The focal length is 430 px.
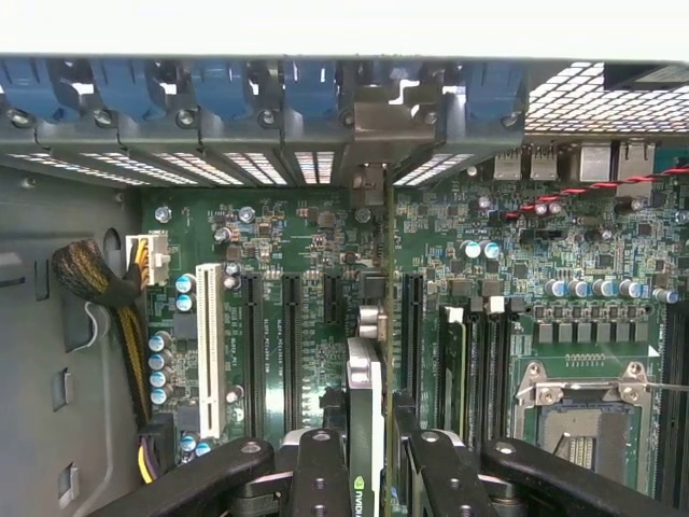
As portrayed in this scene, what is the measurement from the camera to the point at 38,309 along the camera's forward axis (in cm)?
14.6

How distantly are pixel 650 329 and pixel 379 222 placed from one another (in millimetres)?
159

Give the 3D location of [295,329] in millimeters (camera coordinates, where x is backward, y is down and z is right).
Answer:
(-219, 34, -25)

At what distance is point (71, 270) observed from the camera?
146mm

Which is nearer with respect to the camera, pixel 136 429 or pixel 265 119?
pixel 265 119

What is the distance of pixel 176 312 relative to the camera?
0.213 meters

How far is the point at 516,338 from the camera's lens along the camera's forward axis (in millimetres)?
225

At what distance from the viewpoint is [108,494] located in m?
0.191

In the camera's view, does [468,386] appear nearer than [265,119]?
No

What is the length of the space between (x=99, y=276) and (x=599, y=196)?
0.733 ft

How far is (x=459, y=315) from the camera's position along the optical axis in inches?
7.96

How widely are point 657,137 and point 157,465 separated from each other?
0.268 meters

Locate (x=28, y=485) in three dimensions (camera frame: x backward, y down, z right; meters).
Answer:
(-0.142, 0.075, -0.107)

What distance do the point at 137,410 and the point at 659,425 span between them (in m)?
0.280

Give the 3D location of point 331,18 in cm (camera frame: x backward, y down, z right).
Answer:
(-6.4, -3.7, -0.2)

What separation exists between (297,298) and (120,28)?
0.540 feet

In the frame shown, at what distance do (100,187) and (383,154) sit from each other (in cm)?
13.3

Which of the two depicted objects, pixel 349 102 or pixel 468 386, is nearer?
pixel 349 102

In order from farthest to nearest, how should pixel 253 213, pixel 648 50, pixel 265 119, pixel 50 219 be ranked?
pixel 253 213 > pixel 50 219 > pixel 265 119 > pixel 648 50

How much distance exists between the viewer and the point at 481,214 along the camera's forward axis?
8.66 inches

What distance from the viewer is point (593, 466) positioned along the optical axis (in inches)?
9.07

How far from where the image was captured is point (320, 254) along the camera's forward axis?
0.218m

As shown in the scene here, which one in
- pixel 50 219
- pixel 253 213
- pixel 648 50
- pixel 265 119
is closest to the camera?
pixel 648 50
